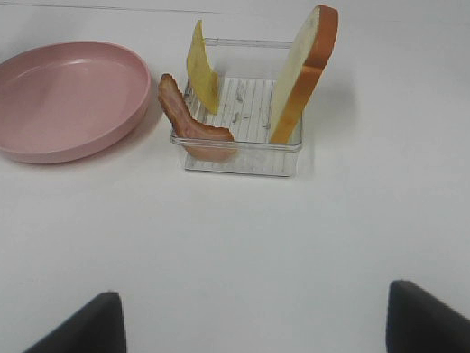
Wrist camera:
If you removed whichever of the bacon strip located at (188, 128) or the bread located at (312, 47) is further left in the image, which would remain?

The bread

If the bacon strip located at (188, 128)'s image x-coordinate (increasing rightward) were mistakenly reported using the bread located at (312, 47)'s, would the value be too large or too small?

Too large

